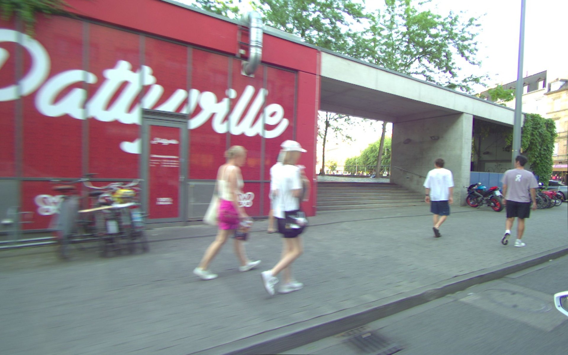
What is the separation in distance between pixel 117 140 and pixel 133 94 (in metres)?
1.03

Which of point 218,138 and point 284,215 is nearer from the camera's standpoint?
point 284,215

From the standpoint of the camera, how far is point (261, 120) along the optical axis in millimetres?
8182

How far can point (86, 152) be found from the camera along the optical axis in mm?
6038

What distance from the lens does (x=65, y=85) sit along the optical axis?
228 inches

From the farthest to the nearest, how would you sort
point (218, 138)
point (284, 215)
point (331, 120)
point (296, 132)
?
point (331, 120) → point (296, 132) → point (218, 138) → point (284, 215)

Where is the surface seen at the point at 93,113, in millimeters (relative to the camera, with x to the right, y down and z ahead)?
(-4012, -1324, 6053)

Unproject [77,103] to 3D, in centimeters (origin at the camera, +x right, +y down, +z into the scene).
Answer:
(-425, -149, 592)

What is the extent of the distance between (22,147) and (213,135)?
12.1 ft

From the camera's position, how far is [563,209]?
12795mm

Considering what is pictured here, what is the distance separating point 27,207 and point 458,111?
1559 cm

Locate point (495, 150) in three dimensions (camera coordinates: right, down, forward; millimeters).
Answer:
(14535, -1925, 20180)

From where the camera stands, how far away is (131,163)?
649 cm

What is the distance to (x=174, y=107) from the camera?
6904 mm

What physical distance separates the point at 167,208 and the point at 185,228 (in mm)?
696

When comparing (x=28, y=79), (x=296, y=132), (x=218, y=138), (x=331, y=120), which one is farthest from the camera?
(x=331, y=120)

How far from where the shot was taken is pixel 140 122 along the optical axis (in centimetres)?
652

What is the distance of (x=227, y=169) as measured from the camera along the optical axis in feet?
12.4

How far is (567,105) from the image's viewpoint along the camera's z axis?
48.0 metres

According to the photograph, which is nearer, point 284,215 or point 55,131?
point 284,215

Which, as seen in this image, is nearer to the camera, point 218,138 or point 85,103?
point 85,103

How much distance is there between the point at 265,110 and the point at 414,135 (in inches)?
407

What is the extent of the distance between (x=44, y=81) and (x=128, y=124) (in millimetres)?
1572
